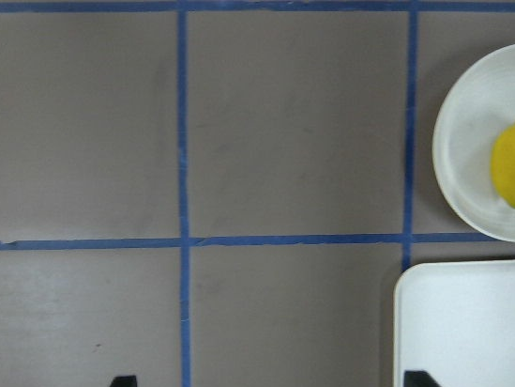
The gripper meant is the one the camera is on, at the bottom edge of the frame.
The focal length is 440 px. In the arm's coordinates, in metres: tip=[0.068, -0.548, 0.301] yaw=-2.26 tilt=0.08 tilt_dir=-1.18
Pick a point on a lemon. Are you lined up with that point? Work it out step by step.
Lemon: pixel (511, 164)
Spot straight below the gripper: (238, 272)
Gap right in the image ≈ 0.260 m
Gap up in the image ≈ 0.103 m
Image right, in the arm's axes = (cos(yaw), sin(yaw)) = (cos(-2.26), sin(-2.26)) = (-0.636, -0.772)
Image up, in the arm's axes = (-sin(yaw), cos(yaw)) = (0.772, -0.636)
Move = gap right × image right + gap up × image up = 0.260 × (-0.636, -0.772) + 0.103 × (0.772, -0.636) = (-0.086, -0.266) m
New position = tip + move = (0.068, -0.548) + (-0.086, -0.266) = (-0.018, -0.814) m
Distance to move = √((-0.086)² + (-0.266)²) = 0.280 m
Lined up (within 0.02 m)? 0.280 ≥ 0.02, so no
